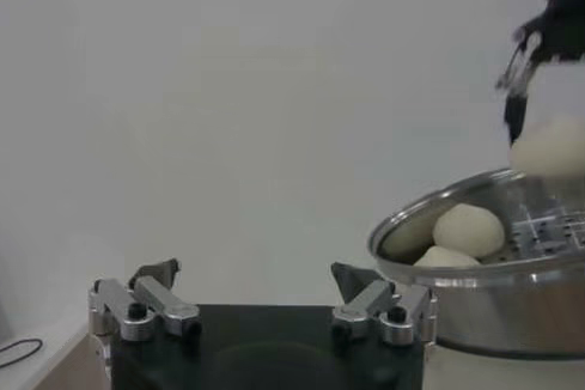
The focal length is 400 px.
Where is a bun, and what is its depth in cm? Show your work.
Pixel: (561, 146)
Edge pixels: (557, 116), (557, 175)
Span in pixels = 175 - 116 = 59 px
Actual span: about 5.5 cm
Depth = focal length * actual span / span in pixels = 400 * 5.5 / 59 = 37.3 cm
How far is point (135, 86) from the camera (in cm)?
76.2
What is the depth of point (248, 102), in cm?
74.0
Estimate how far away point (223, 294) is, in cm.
75.6
